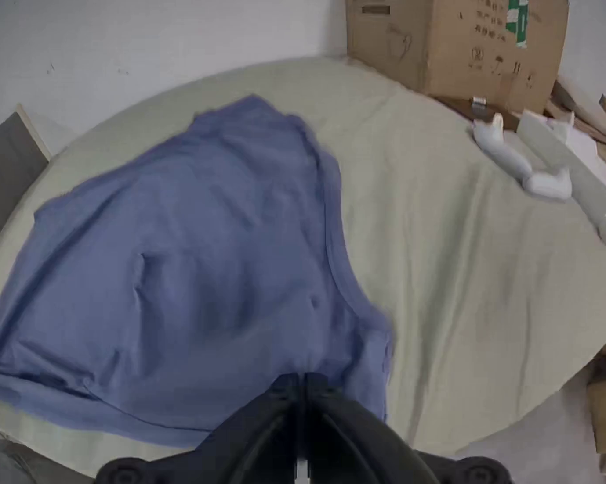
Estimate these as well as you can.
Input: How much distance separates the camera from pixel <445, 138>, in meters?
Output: Close to 0.35 m.
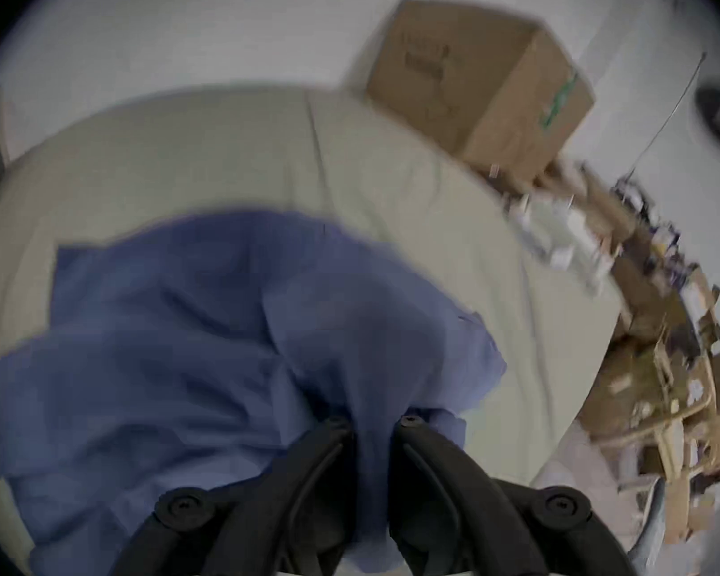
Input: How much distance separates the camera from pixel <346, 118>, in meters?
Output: Close to 0.49 m.
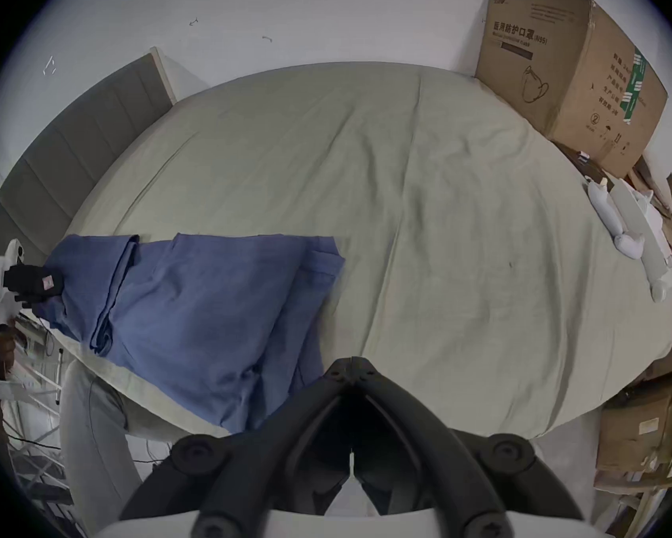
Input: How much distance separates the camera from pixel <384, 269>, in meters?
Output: Close to 0.20 m.
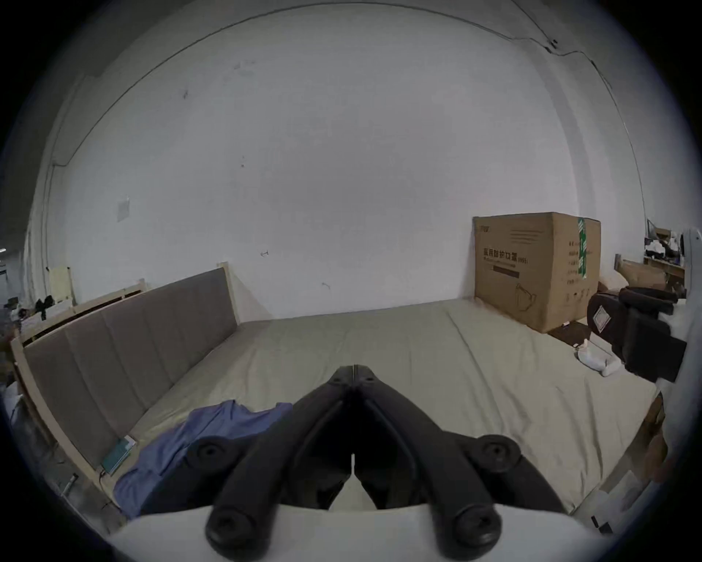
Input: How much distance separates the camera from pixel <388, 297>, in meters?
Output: Close to 1.19 m.
